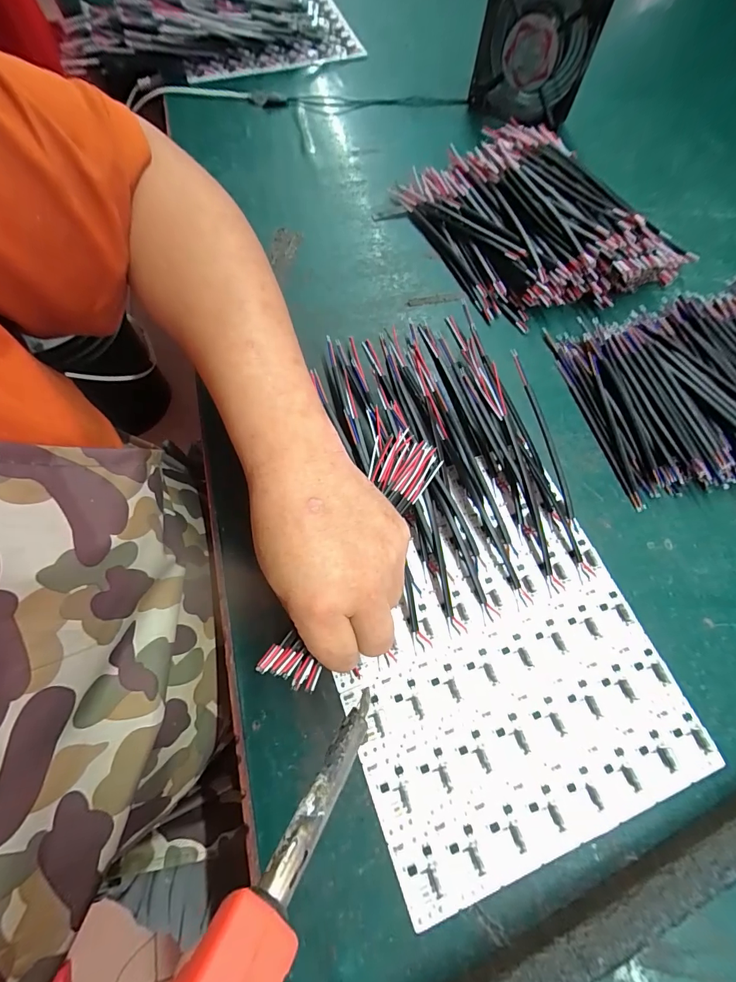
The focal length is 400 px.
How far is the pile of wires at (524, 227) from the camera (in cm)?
39.4
